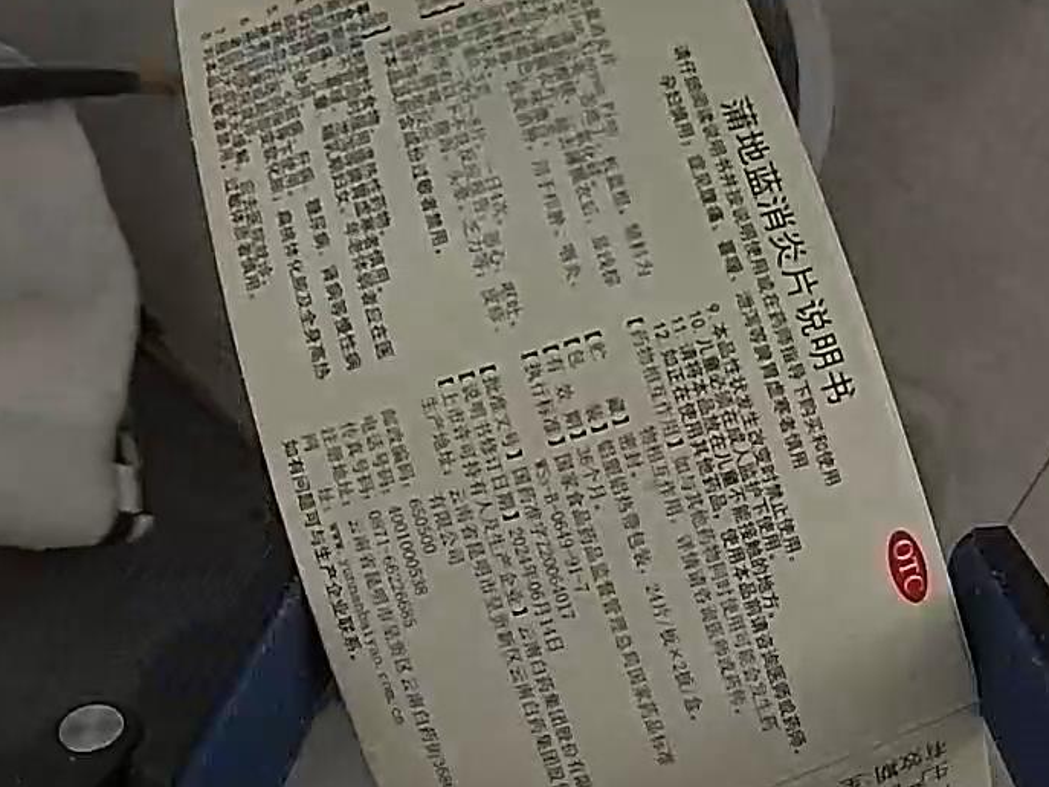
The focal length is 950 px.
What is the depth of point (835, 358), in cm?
11.0
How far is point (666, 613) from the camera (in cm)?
10.4
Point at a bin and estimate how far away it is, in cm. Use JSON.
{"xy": [800, 16], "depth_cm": 40.8}
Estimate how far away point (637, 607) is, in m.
0.104
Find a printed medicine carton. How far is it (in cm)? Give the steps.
Position in the image: (564, 352)
Endpoints: (274, 499), (865, 307)
Size in pixels = √((865 - 274)² + (499 - 307)²) = 621 px
True size ≈ 7.4 cm
Distance = focal length × true size / size in pixels = 950 × 7.4 / 621 = 11.3 cm
